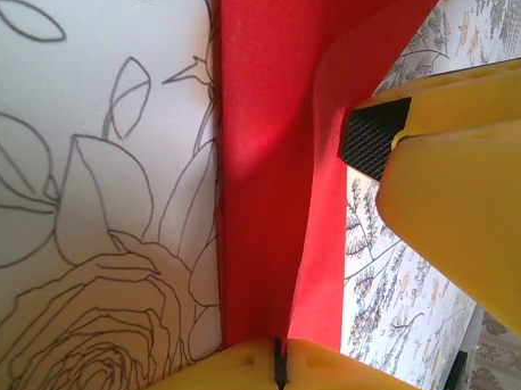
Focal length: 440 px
How far is the red paper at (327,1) from where the picture was taken? Tell me briefly.
Around 0.088 m.

In the tool frame, what is the left/right and up/down move toward the red paper? Reply in plain English.
0.009 m to the right and 0.069 m up in the gripper's own frame.

